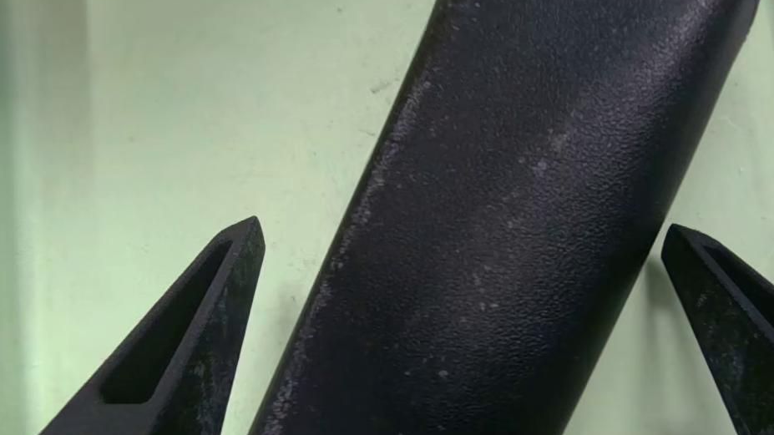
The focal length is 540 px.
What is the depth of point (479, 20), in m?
0.120
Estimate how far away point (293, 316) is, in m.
0.169
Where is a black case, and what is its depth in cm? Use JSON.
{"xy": [493, 268], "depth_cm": 11.1}
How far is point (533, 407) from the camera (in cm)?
11.4
